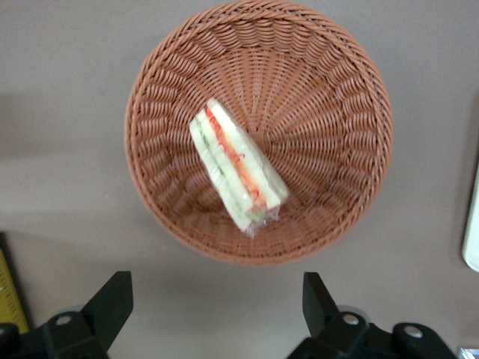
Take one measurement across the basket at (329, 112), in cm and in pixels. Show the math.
Real span ≈ 28.8 cm
Edge pixels: (165, 226), (353, 38)
Apparent span = √((353 − 165)² + (226 − 38)²) = 266 px
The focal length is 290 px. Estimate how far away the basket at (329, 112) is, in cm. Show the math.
Depth = focal length × real span ÷ apparent span = 290 × 28.8 ÷ 266 = 31.4 cm
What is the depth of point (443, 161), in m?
0.366
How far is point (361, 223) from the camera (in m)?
0.398
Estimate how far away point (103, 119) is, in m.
0.369
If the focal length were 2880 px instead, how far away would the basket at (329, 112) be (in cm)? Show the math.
Depth = focal length × real span ÷ apparent span = 2880 × 28.8 ÷ 266 = 311.8 cm
